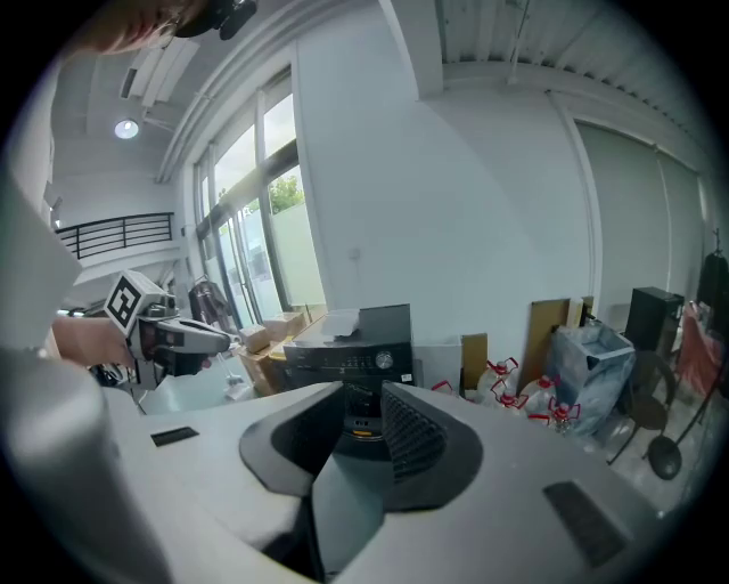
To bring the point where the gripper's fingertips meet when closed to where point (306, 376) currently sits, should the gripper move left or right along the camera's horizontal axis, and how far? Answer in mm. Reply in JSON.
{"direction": "left", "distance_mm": 272}

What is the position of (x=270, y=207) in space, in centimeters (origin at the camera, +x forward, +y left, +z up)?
(208.2, 129.8, 120.6)

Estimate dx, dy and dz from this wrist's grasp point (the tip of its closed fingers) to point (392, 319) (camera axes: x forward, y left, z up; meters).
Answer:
(0.778, -0.156, -0.085)

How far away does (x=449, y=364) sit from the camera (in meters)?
1.17

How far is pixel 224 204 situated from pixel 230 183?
15.81 inches

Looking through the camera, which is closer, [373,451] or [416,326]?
[373,451]

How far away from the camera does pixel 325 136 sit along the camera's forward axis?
1.28 m

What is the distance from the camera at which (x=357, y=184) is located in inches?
51.53

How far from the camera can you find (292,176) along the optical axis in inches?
72.68

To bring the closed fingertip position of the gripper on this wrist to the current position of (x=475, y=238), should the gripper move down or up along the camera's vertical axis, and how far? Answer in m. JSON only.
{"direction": "up", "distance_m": 0.453}

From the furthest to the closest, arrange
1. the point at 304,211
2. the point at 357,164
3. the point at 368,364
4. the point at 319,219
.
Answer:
1. the point at 304,211
2. the point at 319,219
3. the point at 357,164
4. the point at 368,364

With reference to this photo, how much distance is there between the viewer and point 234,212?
238.1cm

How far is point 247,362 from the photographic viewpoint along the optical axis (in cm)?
151.4

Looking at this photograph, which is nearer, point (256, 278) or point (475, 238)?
point (475, 238)

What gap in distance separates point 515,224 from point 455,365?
114.5 cm

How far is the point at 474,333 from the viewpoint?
1259 millimetres

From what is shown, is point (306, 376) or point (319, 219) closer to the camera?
point (306, 376)

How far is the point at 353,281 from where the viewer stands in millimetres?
1535

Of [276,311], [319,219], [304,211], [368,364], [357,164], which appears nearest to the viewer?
[368,364]

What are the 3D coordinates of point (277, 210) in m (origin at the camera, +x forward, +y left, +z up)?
(2.055, 1.167, 1.124)

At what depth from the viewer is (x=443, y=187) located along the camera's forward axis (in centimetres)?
109.1

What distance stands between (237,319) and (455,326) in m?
3.60

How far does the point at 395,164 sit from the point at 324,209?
2.395 ft

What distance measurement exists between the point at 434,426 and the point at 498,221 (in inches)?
57.41

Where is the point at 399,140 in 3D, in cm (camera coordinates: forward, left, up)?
(109.6, -28.3, 121.9)

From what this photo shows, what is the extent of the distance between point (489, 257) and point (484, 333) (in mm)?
610

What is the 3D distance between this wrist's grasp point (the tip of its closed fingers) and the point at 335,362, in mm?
655
